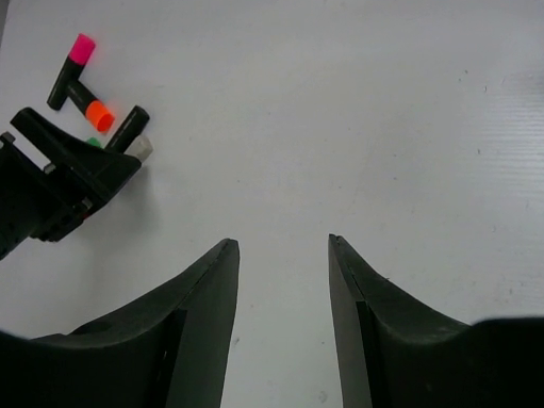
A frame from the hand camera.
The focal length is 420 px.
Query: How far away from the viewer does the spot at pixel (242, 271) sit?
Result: I'd estimate 375 mm.
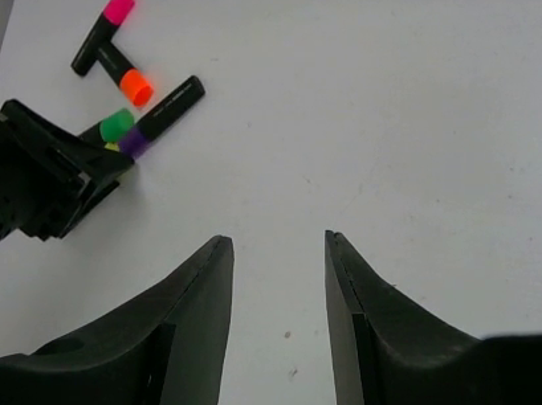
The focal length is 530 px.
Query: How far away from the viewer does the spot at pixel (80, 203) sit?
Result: I'd estimate 424 mm.
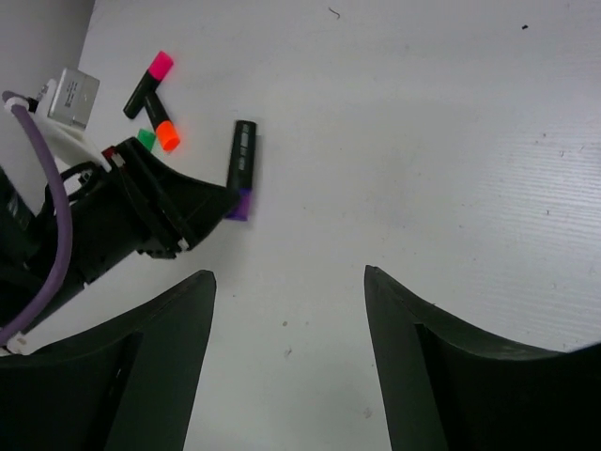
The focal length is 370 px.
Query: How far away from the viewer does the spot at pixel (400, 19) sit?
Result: I'd estimate 346 mm.
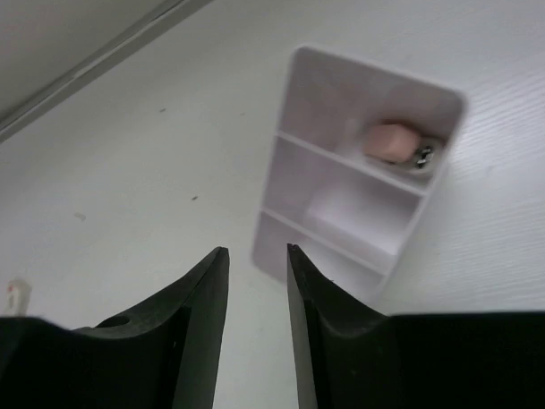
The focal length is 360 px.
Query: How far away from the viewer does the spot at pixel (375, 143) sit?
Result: I'd estimate 258 mm.
